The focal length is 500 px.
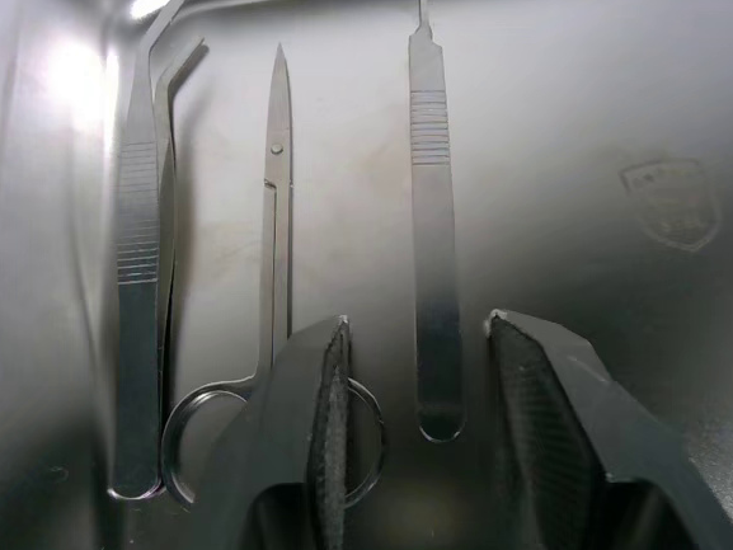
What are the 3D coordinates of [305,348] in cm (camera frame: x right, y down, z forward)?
(-1.0, 1.2, 8.4)

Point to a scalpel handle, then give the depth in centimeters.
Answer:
(436, 229), 11.1 centimeters

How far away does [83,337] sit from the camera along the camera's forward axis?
4.31 inches

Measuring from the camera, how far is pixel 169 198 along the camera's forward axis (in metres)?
0.116

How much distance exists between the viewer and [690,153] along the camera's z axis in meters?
0.117

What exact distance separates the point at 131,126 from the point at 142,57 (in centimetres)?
2.0

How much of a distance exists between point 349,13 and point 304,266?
73mm

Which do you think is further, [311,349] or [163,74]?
[163,74]

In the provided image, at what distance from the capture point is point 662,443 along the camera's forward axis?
0.060 metres

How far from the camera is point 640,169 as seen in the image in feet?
0.377

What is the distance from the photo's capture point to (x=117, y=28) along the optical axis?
13.2 centimetres

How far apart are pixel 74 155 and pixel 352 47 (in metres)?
0.075

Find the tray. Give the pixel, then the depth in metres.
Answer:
[628, 127], 0.120 metres

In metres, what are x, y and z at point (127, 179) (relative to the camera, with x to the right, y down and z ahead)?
(-0.057, -0.023, 0.120)

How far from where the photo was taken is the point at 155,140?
0.404 feet

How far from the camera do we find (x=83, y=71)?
127mm

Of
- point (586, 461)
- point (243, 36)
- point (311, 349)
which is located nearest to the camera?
point (586, 461)

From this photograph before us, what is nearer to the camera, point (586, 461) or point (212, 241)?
point (586, 461)

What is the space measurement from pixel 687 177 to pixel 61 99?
152 millimetres
